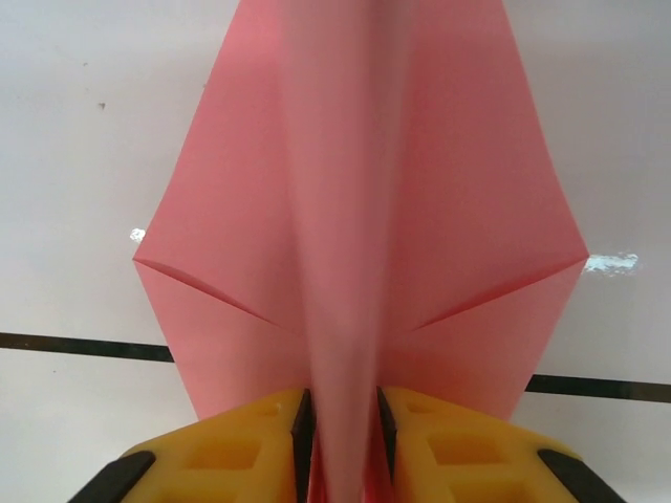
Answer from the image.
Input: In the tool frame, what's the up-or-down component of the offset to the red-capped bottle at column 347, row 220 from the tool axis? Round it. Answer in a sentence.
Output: I can't find the red-capped bottle in this picture.
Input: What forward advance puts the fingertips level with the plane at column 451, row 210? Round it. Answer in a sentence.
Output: Ignoring sideways offset, the plane at column 451, row 210 is ahead of the fingertips along the gripper's pointing direction by 0.01 m.
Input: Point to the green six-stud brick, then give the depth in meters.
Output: I can't see the green six-stud brick here.
